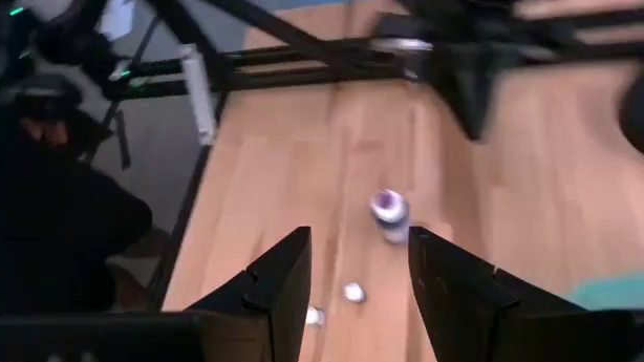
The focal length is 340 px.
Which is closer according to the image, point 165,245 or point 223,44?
point 165,245

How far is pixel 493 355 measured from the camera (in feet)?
0.195

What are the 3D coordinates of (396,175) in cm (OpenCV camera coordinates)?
(9.5, -0.7, 43.0)

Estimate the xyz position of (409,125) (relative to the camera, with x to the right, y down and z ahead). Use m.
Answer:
(0.118, -0.075, 0.456)

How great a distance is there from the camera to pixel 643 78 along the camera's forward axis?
14.35 inches

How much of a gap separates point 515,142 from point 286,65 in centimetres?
37.0

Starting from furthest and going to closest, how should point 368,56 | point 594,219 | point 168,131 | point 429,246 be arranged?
point 168,131, point 368,56, point 594,219, point 429,246

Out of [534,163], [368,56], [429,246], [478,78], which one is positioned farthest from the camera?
[368,56]

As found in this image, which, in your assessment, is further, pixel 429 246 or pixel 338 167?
pixel 338 167

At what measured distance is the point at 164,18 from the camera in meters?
0.476

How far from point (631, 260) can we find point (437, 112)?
0.259 meters

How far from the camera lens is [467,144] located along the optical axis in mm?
421

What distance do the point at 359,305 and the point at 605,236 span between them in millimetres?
264

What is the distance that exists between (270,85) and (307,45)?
10.2 centimetres

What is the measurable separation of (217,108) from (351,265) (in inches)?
13.99

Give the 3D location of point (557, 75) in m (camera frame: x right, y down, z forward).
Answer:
(0.301, -0.136, 0.425)

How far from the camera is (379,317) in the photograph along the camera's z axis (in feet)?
1.199

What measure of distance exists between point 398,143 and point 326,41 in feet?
0.661

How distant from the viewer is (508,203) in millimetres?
377

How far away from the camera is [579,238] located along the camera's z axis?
34.2 cm

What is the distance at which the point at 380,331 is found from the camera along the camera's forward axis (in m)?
0.360

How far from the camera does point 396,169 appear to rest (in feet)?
1.423

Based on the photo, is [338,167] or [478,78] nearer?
[478,78]
